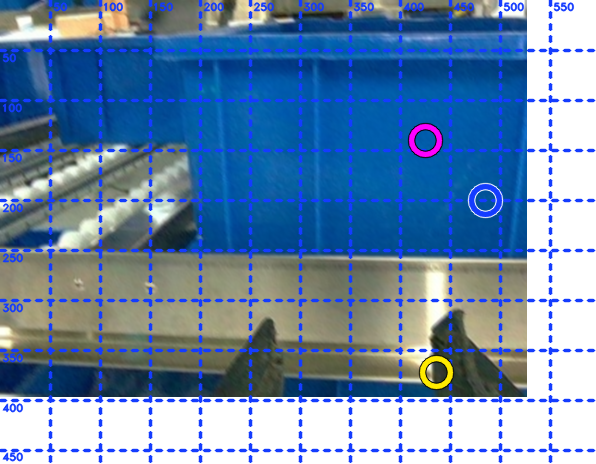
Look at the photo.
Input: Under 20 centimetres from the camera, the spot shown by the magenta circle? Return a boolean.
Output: false
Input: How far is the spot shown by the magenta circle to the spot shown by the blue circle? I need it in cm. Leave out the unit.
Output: 5.9
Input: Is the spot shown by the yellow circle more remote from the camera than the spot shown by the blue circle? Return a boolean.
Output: false
